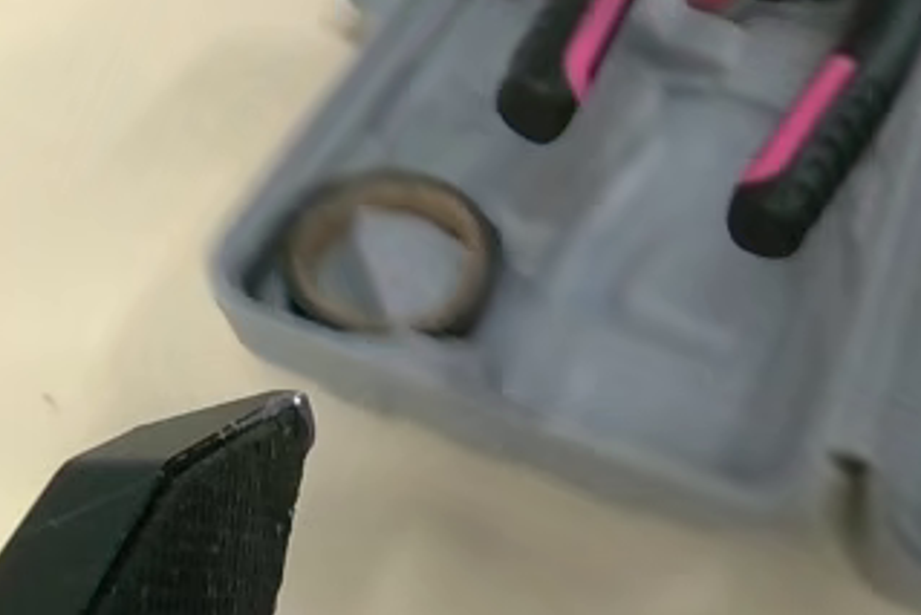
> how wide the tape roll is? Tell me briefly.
Around 0.042 meters, I'd say.
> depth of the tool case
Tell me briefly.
Close to 0.214 meters.
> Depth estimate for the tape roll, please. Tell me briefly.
Looks like 0.223 meters.
